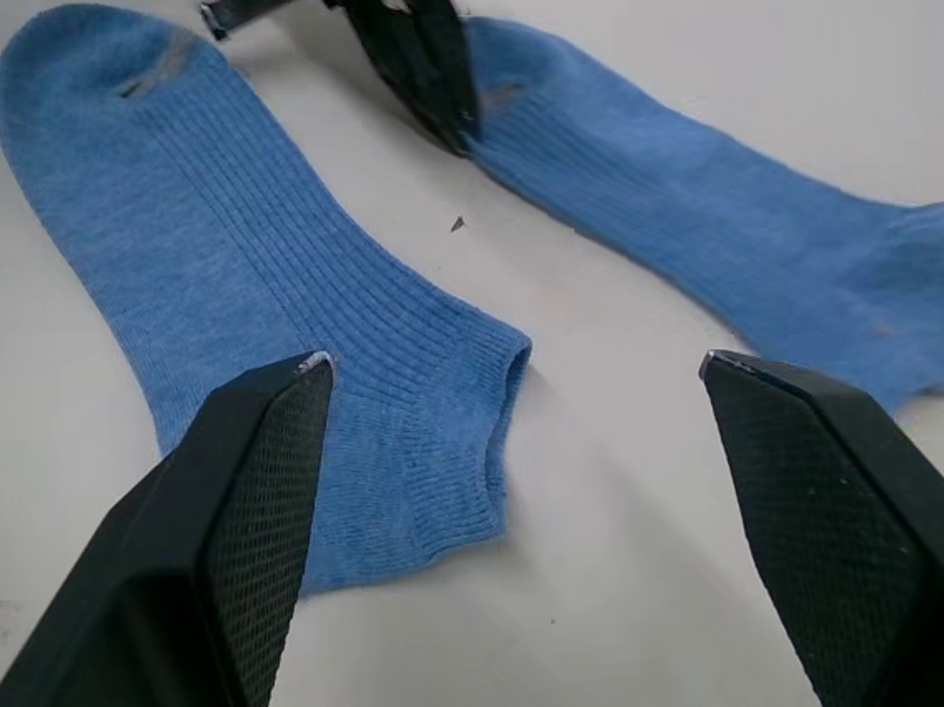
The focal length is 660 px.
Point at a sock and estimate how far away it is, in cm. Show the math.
Location: (222, 265)
Edges: (145, 397), (337, 205)
Size in pixels = √((337 - 145)² + (397 - 205)²) = 272 px
Real size ≈ 8.0 cm
Depth = focal length × real size / size in pixels = 660 × 8.0 / 272 = 19.4 cm
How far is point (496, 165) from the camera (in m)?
0.225
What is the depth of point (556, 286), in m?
0.210
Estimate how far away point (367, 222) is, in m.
0.213
